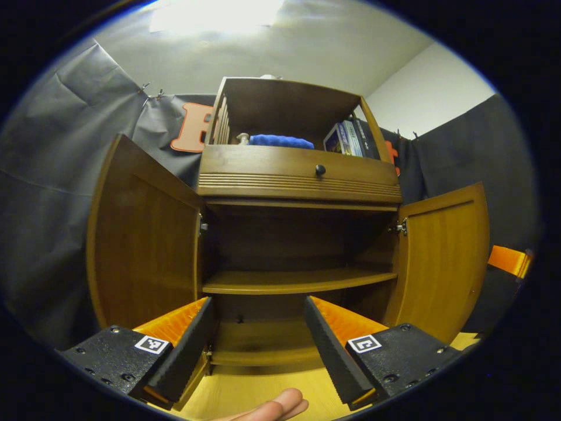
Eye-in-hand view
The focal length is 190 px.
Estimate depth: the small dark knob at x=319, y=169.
approximately 0.384 meters
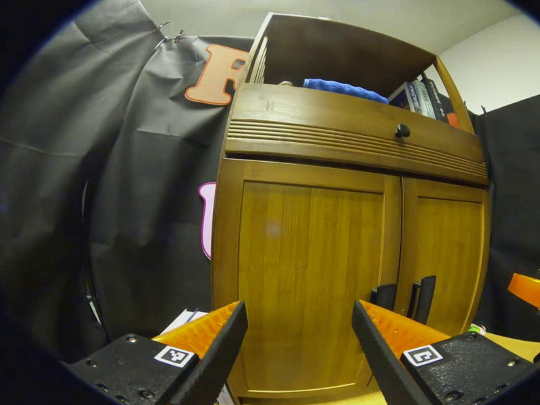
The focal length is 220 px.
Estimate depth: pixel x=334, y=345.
approximately 0.268 meters
